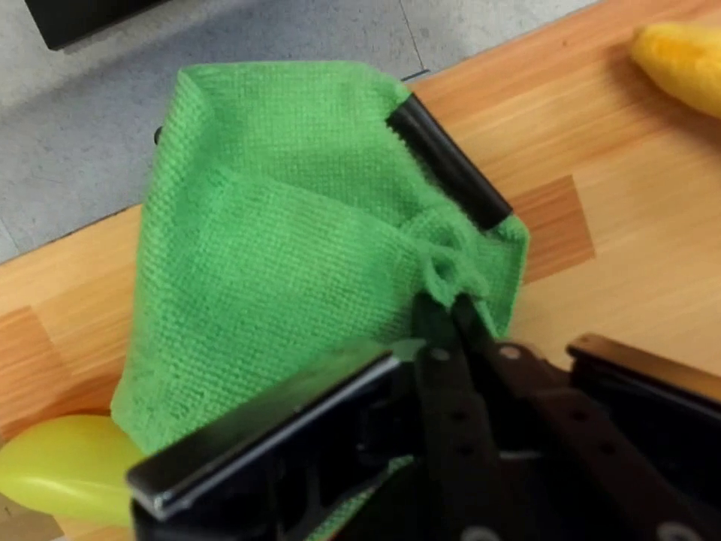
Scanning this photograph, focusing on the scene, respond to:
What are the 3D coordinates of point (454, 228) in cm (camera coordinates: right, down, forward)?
(2.9, -1.3, 16.8)

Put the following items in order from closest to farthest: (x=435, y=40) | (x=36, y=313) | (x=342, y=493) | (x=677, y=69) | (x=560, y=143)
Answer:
(x=342, y=493) < (x=677, y=69) < (x=560, y=143) < (x=36, y=313) < (x=435, y=40)

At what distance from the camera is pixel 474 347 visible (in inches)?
5.31

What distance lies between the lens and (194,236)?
0.527ft

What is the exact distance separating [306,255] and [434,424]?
8.0 centimetres

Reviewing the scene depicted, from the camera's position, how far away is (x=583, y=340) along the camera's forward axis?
0.437 feet

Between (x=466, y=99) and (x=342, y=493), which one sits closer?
(x=342, y=493)

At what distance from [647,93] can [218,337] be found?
6.02 inches

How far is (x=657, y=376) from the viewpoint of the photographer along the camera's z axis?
0.113 m

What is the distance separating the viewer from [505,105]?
0.581 ft

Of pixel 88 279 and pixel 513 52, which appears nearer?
pixel 513 52

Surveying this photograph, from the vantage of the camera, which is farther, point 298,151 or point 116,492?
point 116,492

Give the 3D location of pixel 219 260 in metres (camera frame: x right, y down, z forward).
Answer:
(-0.042, -0.003, 0.162)

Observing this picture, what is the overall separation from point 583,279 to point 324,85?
0.354 ft

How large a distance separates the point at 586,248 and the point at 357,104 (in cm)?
9.1

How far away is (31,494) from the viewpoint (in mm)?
187

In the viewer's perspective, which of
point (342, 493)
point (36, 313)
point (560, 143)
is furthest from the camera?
point (36, 313)

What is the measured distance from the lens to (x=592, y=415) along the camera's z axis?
9.8cm

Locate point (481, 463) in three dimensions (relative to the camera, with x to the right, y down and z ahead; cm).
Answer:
(1.8, 2.9, 8.4)

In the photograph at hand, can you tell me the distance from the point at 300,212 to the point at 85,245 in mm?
84

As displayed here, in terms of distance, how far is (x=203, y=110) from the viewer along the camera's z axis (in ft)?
0.510

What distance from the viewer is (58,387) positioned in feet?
0.676

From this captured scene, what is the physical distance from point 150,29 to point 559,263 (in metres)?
0.684
